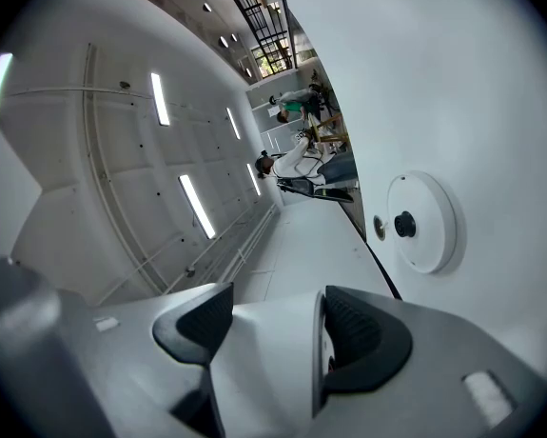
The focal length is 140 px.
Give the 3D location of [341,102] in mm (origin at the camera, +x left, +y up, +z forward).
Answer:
(-171, 294, 279)

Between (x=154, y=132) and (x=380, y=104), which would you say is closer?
(x=380, y=104)

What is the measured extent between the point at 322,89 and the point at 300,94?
621mm

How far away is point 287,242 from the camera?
3924mm

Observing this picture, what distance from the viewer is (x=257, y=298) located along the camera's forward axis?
8.220 ft

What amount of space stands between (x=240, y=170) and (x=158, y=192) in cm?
380.9

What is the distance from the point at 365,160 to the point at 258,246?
425.9 centimetres

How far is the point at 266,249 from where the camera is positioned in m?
3.97

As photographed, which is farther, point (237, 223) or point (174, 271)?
point (237, 223)

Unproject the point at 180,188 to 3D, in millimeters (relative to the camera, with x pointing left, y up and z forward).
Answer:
(2088, 684, 2861)

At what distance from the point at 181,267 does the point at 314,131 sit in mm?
3118

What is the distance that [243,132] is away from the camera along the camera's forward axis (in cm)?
510.6

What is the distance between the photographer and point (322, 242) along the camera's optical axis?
329.9cm

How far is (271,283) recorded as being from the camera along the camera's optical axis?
2.74 meters

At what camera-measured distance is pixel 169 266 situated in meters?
2.24

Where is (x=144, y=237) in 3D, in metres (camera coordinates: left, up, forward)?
(2.139, -0.314, 1.910)

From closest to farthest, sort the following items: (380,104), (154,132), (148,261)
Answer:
(380,104) < (148,261) < (154,132)

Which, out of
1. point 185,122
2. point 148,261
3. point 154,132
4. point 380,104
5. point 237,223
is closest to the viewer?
point 380,104

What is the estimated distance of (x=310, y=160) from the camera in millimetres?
1366

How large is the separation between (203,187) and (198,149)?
1153mm

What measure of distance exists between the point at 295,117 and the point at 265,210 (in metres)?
3.92

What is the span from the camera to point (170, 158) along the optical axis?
2687 millimetres

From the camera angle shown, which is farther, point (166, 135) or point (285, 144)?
point (285, 144)
